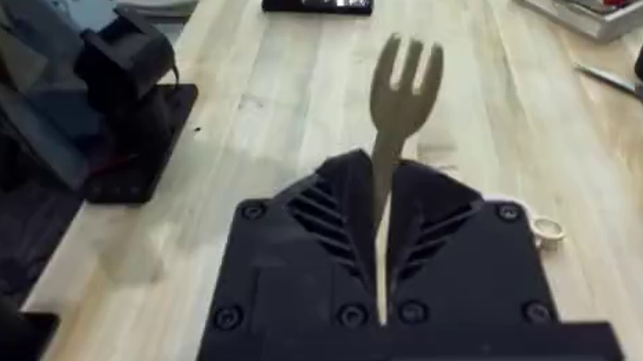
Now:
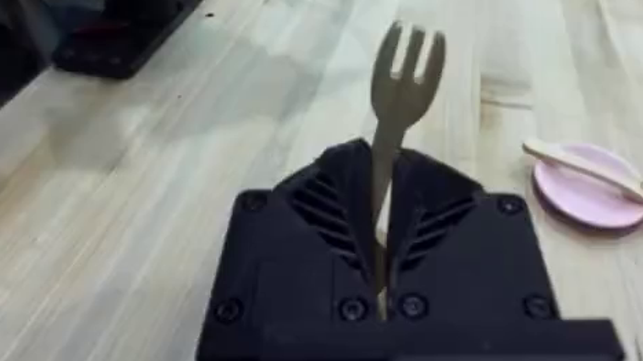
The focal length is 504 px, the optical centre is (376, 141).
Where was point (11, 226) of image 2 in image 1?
[96, 340]
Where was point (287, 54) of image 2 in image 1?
[264, 155]
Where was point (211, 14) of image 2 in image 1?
[198, 128]
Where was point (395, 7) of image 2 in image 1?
[343, 92]
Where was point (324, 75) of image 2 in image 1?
[296, 168]
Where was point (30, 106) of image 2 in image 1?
[79, 240]
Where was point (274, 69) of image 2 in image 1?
[257, 171]
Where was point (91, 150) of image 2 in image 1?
[136, 269]
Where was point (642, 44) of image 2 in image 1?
[540, 90]
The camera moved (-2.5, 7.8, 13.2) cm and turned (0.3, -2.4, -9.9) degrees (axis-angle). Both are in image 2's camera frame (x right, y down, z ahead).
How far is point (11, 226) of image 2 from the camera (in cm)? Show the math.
Same point in image 1: (96, 340)
Lens distortion: small
With the camera's turn undone = (96, 340) rotated by (-0.3, 2.4, 9.9) degrees = (93, 290)
Parallax in x = 93 - 11 = 82 px
Pixels from centre = 93 - 376 = -283 px
Depth = (focal length * move right - pixels from centre * move ahead) / parallax = (504 * (-2.5) - (-283) * 13.2) / 82 = (-1260 - (-3735.6)) / 82 = 2475.6 / 82 = 30.2 cm
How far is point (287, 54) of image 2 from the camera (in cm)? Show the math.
Same point in image 1: (264, 155)
Lens distortion: small
With the camera's turn undone = (264, 155) rotated by (-0.3, 2.4, 9.9) degrees = (285, 140)
Parallax in y = 140 - 54 = 86 px
Pixels from centre = 140 - 141 = -1 px
Depth = (focal length * move down - pixels from centre * move ahead) / parallax = (504 * 7.8 - (-1) * 13.2) / 86 = (3931.2 - (-13.2)) / 86 = 3944.4 / 86 = 45.9 cm
